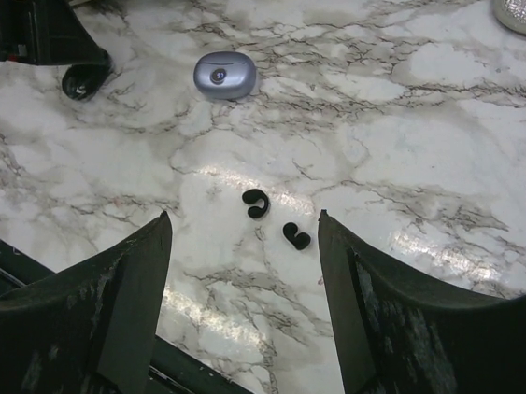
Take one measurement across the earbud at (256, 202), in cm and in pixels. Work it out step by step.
Real span ≈ 2.7 cm
Opposite edges: (252, 190), (262, 217)
Span in pixels = √((262 − 252)² + (217 − 190)²) = 29 px
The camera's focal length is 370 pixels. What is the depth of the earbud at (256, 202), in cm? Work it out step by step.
Distance from the camera = focal length × real span ÷ span in pixels = 370 × 2.7 ÷ 29 = 34.4 cm
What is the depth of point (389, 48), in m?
0.352
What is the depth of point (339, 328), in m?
0.117
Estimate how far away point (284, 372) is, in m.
0.301
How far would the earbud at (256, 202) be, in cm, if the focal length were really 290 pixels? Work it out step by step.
Distance from the camera = focal length × real span ÷ span in pixels = 290 × 2.7 ÷ 29 = 27.0 cm
